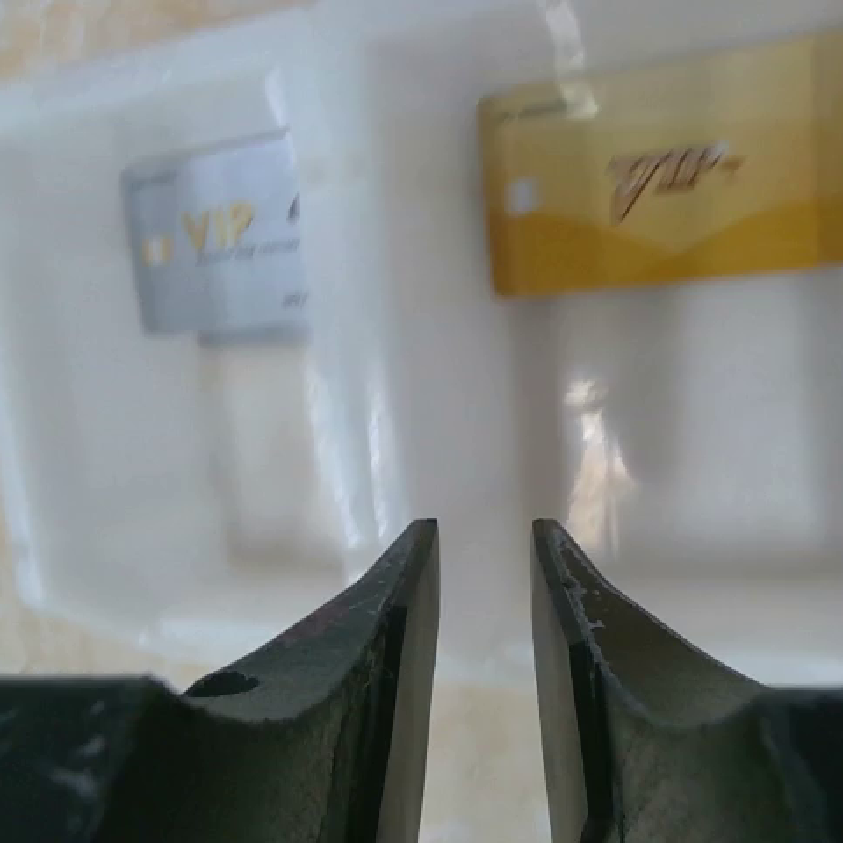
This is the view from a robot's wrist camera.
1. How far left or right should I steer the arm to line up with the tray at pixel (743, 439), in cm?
7.4 centimeters right
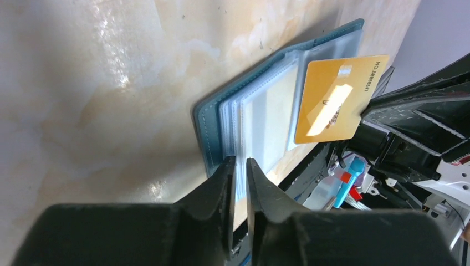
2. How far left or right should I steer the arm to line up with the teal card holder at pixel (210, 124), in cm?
1.4 centimeters left
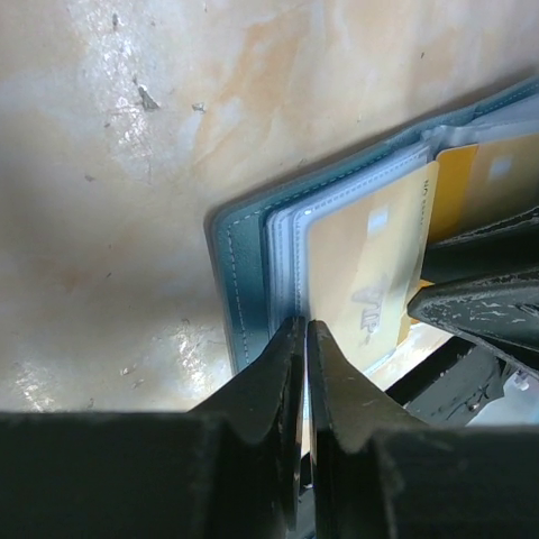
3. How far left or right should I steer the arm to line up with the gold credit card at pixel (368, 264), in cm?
2.1 centimeters right
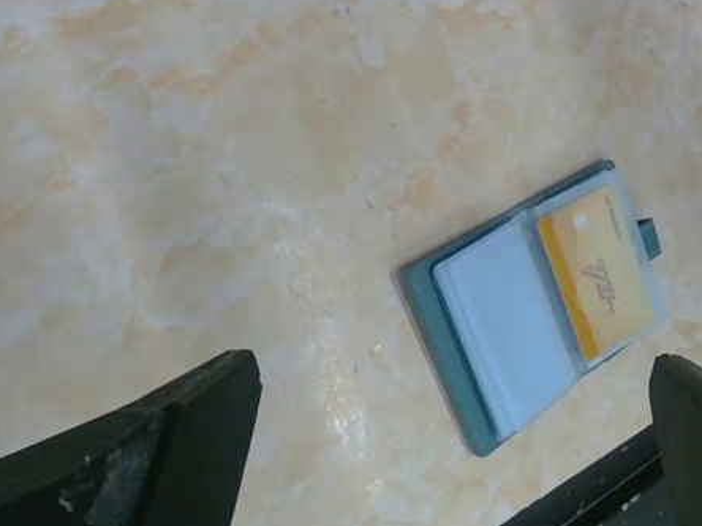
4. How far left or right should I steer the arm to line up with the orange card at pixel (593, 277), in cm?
7.9 centimeters right
